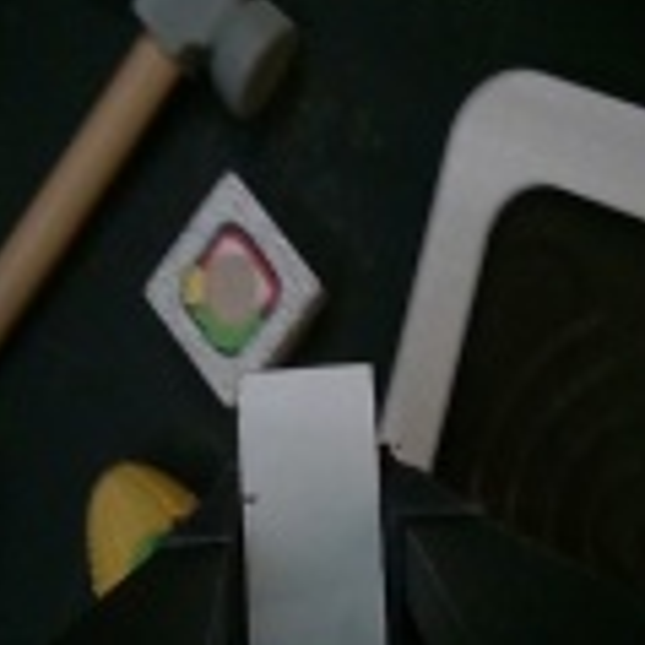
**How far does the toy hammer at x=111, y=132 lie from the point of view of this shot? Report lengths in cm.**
about 24.9cm

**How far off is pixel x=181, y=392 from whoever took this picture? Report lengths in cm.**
about 25.8cm

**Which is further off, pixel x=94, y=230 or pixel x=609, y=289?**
pixel x=94, y=230

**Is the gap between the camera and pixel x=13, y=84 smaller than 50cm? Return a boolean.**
true

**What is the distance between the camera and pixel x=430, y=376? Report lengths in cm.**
about 21.4cm

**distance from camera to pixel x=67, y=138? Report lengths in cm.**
about 26.9cm

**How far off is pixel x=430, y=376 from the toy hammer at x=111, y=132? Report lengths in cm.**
about 10.9cm

